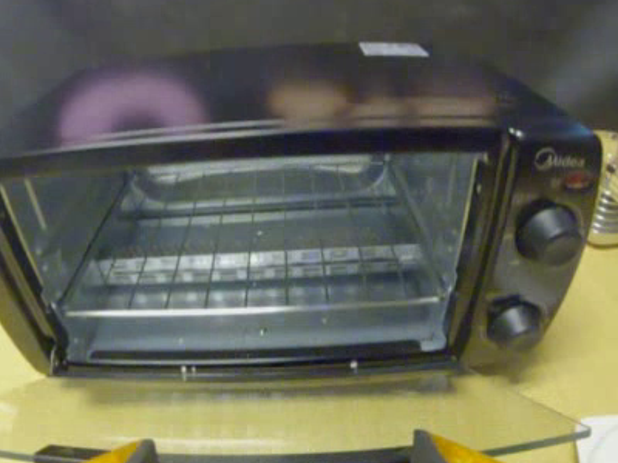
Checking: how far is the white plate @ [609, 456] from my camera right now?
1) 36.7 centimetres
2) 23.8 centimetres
2)

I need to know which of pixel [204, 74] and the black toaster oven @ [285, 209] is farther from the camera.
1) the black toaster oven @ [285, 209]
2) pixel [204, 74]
1)

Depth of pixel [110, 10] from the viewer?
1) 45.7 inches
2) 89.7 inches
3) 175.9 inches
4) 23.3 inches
4)

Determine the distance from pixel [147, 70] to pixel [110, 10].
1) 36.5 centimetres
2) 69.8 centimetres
1)

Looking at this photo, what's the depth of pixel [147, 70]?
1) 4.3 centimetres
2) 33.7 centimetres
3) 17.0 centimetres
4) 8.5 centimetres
2)

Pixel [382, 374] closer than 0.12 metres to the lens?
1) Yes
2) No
2)

